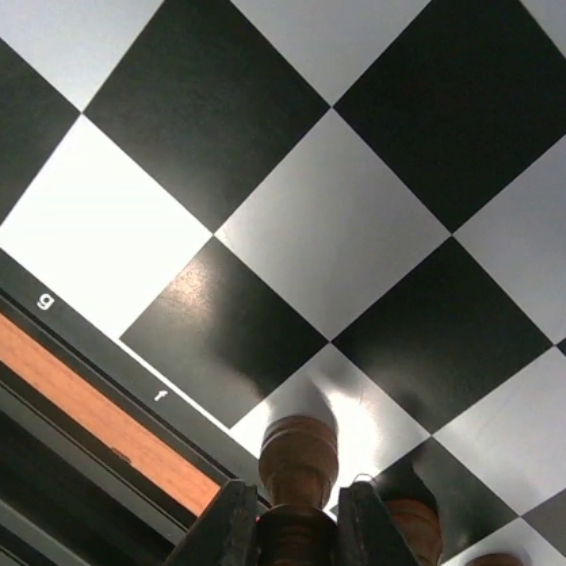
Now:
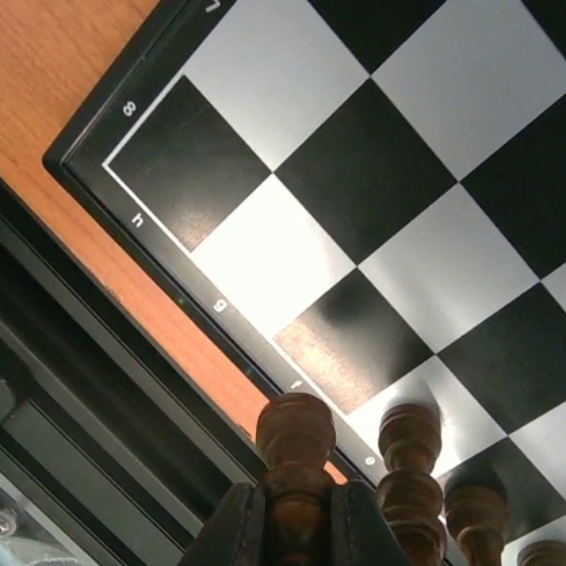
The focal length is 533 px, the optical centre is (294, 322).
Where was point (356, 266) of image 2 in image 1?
[213, 234]
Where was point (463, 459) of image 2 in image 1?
[381, 469]
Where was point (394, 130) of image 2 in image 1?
[237, 40]
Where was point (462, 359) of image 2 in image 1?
[364, 345]
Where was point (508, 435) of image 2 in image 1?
[432, 435]
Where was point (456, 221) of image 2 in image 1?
[336, 164]
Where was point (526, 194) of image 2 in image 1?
[422, 118]
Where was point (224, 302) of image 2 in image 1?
[49, 297]
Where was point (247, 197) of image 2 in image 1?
[54, 149]
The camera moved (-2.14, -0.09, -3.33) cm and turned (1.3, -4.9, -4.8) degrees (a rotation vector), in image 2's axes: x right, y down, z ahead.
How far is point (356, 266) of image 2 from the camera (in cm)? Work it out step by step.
Same point in image 1: (213, 234)
Lens distortion: small
Without the rotation = (213, 234) rotated by (-1.3, 4.9, 4.8) degrees = (266, 243)
Shift in x = 266 − 356 = -90 px
Pixels from centre = 266 − 294 = -28 px
Depth = (focal length × move right − pixels from centre × move ahead) ÷ shift = (533 × (-2.14) − (-28) × (-3.33)) ÷ (-90) = (-1140.62 − 93.24) ÷ (-90) = -1233.86 ÷ (-90) = 13.7 cm
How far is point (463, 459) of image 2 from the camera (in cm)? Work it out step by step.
Same point in image 1: (381, 469)
Lens distortion: small
Without the rotation = (381, 469) rotated by (-1.3, 4.9, 4.8) degrees = (416, 494)
Shift in x = 416 − 463 = -47 px
Pixels from centre = 416 − 294 = 122 px
Depth = (focal length × move right − pixels from centre × move ahead) ÷ shift = (533 × (-2.14) − 122 × (-3.33)) ÷ (-47) = (-1140.62 − (-406.26)) ÷ (-47) = -734.36 ÷ (-47) = 15.6 cm
